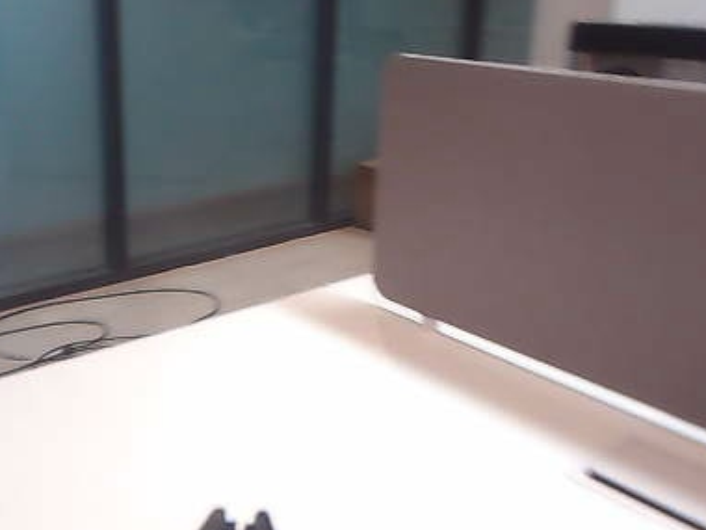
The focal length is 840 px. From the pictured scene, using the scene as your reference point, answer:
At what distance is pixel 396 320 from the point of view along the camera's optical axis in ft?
3.687

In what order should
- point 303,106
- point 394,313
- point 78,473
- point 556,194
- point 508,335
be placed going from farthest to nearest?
point 303,106
point 394,313
point 508,335
point 556,194
point 78,473

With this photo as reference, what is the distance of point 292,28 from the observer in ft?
11.508

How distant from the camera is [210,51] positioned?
3287mm

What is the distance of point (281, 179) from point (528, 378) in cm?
282.6

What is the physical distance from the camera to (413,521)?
2.350 ft

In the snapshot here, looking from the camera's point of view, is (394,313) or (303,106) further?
(303,106)

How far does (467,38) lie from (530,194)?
344.0cm

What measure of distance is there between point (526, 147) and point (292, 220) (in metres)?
2.950

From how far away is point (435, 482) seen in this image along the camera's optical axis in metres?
0.772

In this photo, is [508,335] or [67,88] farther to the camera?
[67,88]

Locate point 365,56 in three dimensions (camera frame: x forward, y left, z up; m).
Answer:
(3.802, -0.056, 0.948)

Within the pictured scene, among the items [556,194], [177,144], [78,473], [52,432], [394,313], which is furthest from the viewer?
[177,144]

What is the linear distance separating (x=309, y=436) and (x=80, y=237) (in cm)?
256.3

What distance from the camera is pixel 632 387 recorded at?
895 mm

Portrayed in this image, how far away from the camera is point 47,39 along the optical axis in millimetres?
2878

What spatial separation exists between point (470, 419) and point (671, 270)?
0.245 metres

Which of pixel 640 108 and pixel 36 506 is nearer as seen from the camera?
pixel 36 506

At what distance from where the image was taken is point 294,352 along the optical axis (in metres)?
1.021

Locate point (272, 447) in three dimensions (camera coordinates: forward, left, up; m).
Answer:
(0.818, 0.078, -0.174)

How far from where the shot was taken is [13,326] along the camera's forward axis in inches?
117.76

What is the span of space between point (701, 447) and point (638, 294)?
156mm

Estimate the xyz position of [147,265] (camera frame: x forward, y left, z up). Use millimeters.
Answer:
(3375, 826, 0)
